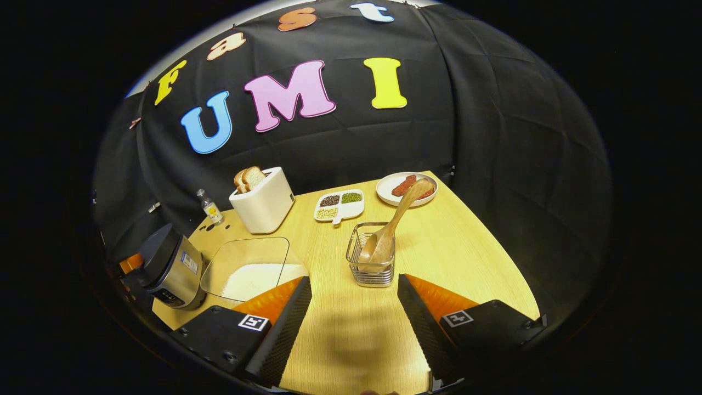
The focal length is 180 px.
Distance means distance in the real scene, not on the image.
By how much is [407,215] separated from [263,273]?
1.358ft

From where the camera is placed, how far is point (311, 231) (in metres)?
0.489

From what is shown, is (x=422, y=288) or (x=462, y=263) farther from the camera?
(x=462, y=263)

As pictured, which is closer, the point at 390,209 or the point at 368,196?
the point at 390,209

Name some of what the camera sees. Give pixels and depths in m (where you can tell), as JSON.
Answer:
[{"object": "wooden spoon", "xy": [396, 219], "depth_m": 0.282}, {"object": "toaster", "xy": [262, 199], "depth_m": 0.464}, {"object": "wire chopstick holder", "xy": [372, 263]}, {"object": "plate", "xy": [386, 190], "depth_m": 0.597}, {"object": "clear rice container", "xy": [247, 266]}, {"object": "small bottle", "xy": [208, 206], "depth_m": 0.565}]

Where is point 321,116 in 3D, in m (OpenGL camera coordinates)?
(-0.123, 0.401, -0.642)

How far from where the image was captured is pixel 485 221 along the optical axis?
0.749m

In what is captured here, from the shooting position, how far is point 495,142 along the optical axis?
1.829 ft

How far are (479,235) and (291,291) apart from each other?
420mm

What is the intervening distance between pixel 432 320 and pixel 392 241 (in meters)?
0.222

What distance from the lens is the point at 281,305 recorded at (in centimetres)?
9.1

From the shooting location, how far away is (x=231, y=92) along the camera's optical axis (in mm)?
472

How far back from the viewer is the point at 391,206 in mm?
521

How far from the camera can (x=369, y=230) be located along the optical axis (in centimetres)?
34.1

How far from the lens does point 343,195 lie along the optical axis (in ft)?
2.015

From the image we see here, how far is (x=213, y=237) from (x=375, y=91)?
3.251 feet

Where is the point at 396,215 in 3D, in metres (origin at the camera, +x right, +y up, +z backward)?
(0.073, -0.024, -0.281)

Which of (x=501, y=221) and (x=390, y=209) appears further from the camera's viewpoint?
(x=501, y=221)
